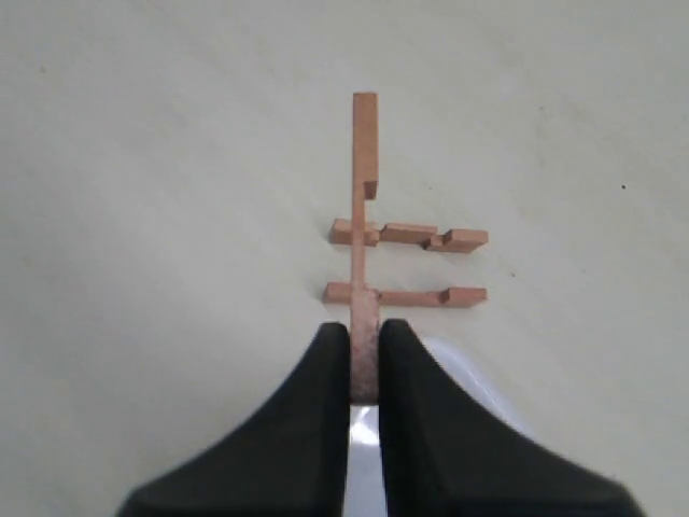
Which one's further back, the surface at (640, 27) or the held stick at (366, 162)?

The surface at (640, 27).

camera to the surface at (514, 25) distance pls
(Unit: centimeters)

32.2 cm.

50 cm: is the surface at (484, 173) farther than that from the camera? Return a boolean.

False

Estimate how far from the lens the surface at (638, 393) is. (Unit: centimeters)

26.7 cm.

